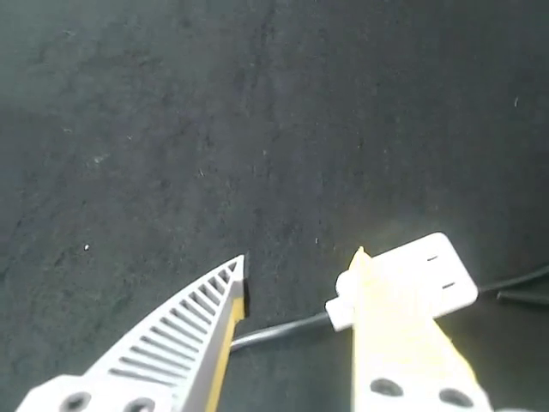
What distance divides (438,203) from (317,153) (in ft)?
0.210

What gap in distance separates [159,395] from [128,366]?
0.52 inches

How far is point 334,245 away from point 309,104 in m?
0.081

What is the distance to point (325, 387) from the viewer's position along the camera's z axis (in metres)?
0.167

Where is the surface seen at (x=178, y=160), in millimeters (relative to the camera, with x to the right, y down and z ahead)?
(-48, -23, 215)

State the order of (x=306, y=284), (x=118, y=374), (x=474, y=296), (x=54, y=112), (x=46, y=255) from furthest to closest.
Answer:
(x=54, y=112)
(x=46, y=255)
(x=306, y=284)
(x=474, y=296)
(x=118, y=374)

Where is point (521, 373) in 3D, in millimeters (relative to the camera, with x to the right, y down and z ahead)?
(105, 70, 159)

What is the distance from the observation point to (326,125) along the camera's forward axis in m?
0.210

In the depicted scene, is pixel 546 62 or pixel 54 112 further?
pixel 54 112

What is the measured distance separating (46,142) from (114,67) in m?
0.061

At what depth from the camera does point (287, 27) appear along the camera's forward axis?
0.237 m

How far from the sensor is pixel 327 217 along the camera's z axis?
7.59 inches

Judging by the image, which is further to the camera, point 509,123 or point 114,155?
point 114,155

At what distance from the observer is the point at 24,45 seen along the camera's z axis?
0.259 metres

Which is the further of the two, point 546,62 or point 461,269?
point 546,62

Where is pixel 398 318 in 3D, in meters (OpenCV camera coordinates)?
(0.033, 0.029, 0.097)

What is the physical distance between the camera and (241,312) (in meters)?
0.117

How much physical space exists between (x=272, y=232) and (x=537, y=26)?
0.188 meters

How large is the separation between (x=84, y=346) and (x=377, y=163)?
169 millimetres

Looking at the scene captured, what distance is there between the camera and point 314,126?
0.693ft

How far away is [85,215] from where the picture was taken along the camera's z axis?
0.690 ft

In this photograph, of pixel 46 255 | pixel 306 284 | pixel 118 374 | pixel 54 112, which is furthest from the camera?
pixel 54 112

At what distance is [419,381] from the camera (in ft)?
0.246
